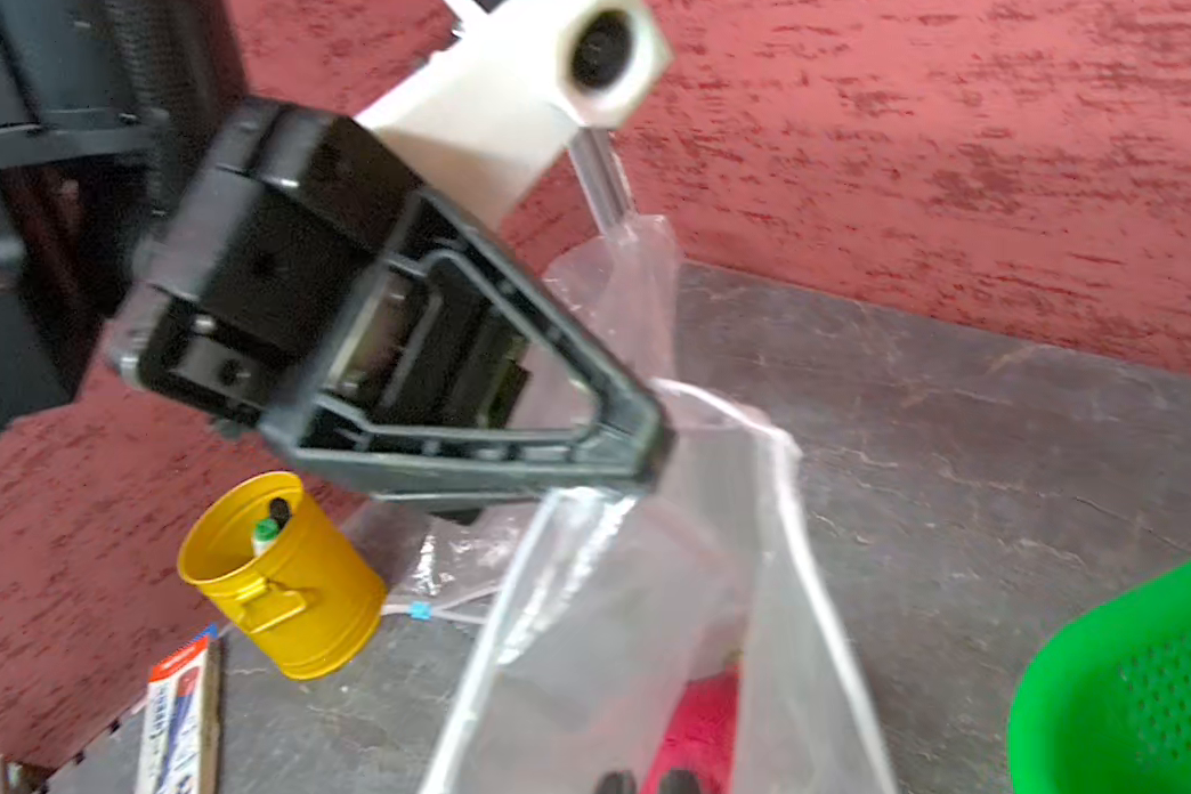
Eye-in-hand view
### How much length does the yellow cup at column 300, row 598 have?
Looks like 5.8 inches.

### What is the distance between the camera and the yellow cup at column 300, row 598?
It's about 20.9 inches away.

